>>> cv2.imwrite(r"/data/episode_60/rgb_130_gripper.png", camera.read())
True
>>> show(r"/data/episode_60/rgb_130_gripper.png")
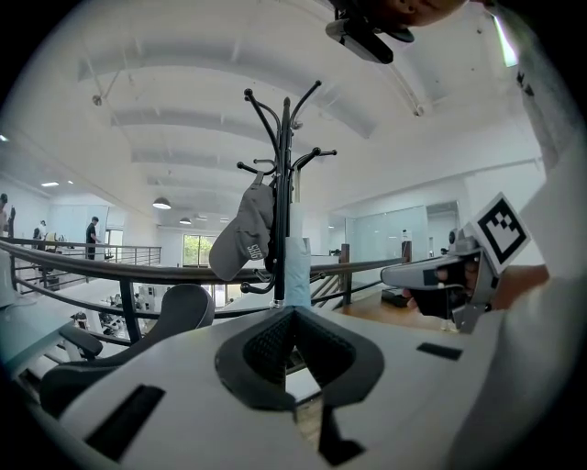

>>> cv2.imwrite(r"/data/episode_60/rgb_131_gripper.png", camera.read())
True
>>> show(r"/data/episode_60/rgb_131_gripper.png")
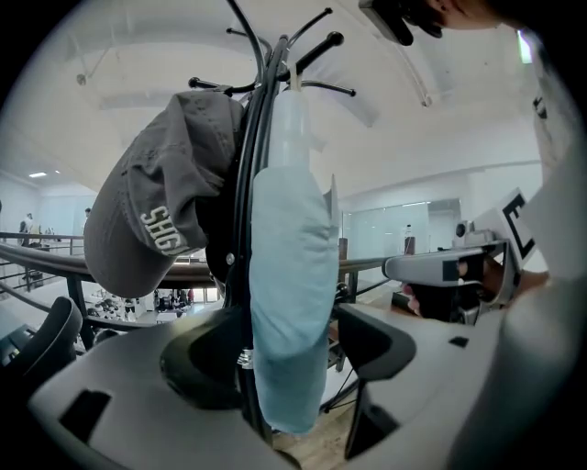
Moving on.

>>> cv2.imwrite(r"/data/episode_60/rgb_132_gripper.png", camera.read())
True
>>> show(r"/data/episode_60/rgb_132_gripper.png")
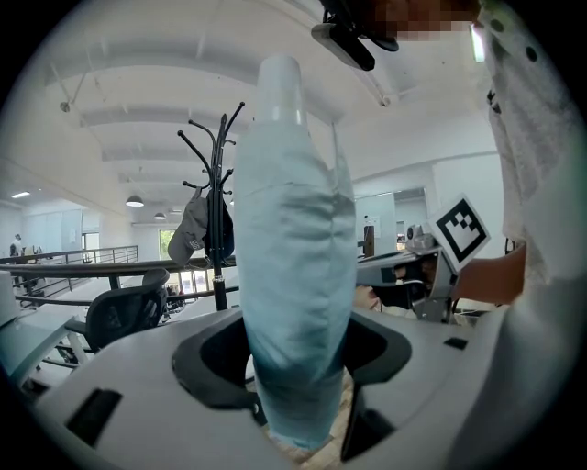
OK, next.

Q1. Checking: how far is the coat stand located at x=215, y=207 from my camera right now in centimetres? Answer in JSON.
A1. {"answer_cm": 51.4}

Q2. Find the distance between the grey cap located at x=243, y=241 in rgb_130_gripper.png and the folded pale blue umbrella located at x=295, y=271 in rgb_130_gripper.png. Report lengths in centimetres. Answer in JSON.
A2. {"answer_cm": 13.3}

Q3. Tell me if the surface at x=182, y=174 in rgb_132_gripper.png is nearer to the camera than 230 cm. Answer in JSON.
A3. {"answer": false}

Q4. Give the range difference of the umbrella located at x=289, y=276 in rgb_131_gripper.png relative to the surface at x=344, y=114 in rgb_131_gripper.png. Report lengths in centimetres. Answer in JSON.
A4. {"answer_cm": -205.0}

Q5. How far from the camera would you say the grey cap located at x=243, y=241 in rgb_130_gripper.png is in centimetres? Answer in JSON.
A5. {"answer_cm": 30.0}

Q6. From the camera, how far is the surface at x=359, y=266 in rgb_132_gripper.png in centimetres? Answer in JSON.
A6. {"answer_cm": 17.7}

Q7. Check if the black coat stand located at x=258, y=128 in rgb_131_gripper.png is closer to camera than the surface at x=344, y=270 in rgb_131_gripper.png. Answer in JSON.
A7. {"answer": true}

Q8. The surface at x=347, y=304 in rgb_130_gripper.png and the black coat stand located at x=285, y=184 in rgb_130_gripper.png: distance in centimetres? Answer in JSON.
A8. {"answer_cm": 101.1}

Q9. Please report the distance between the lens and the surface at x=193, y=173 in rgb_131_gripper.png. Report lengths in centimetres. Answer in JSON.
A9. {"answer_cm": 8.4}

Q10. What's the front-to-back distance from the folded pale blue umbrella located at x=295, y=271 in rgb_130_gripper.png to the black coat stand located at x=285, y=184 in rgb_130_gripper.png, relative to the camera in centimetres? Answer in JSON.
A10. {"answer_cm": 8.6}

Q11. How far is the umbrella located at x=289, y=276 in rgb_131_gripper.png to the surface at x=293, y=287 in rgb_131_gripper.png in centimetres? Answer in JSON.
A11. {"answer_cm": 0.7}

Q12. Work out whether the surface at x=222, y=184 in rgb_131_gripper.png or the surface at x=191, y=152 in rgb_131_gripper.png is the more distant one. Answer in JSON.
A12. {"answer": "surface at x=222, y=184 in rgb_131_gripper.png"}

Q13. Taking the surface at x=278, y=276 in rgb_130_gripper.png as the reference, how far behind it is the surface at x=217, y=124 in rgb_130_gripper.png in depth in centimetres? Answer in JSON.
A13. {"answer_cm": 204.7}

